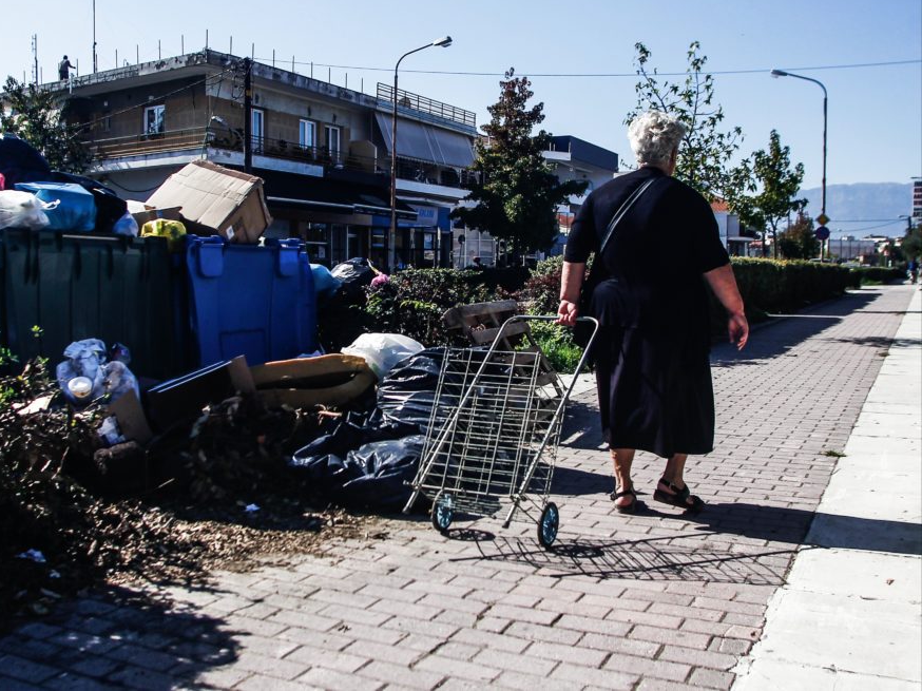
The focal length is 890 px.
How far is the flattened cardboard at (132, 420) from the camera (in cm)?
532.0
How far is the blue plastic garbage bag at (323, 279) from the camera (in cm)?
864.8
